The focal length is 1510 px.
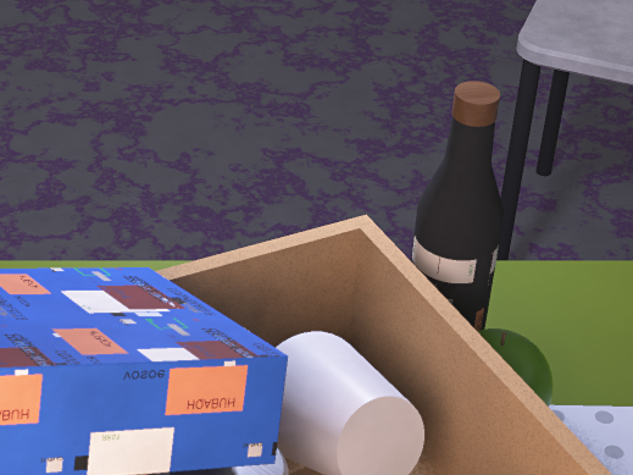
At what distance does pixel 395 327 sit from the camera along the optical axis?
104.7 centimetres

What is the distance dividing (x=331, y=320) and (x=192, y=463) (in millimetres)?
308

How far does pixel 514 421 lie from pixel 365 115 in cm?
202.5

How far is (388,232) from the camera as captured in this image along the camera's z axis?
2.619 metres

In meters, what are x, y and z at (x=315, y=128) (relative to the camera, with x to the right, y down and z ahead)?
(-0.002, -0.207, 2.879)

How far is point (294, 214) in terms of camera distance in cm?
264.6

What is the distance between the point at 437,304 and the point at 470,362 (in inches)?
1.93

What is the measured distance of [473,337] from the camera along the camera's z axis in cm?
96.9

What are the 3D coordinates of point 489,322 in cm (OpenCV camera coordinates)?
(13.4, 6.6, 117.4)

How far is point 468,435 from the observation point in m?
0.990

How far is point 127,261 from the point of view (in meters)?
1.209

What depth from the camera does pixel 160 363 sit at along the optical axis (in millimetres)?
781

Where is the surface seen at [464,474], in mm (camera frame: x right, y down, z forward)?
(99, 158, 1009)

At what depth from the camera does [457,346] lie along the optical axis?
975 mm

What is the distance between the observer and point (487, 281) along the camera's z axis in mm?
1068
